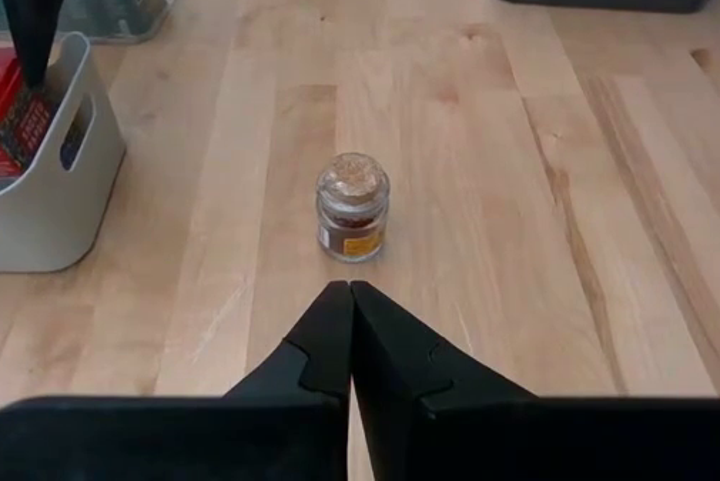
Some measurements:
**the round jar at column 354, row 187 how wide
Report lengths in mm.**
38

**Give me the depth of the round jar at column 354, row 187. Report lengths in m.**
0.235

